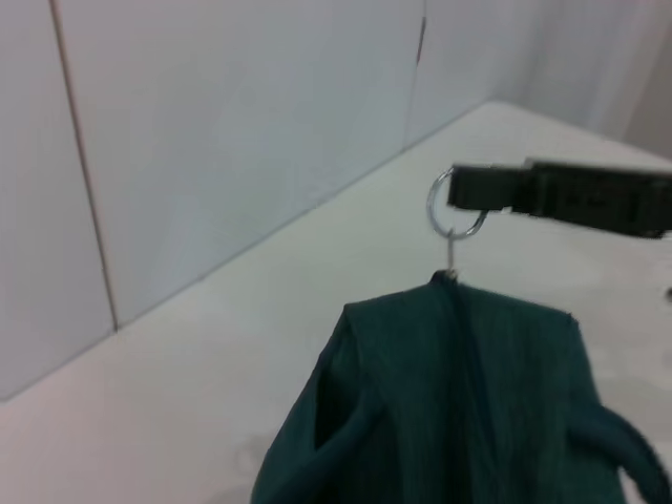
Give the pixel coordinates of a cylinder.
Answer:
Not visible.
Find a light wall and give the pixel.
Answer:
column 210, row 138
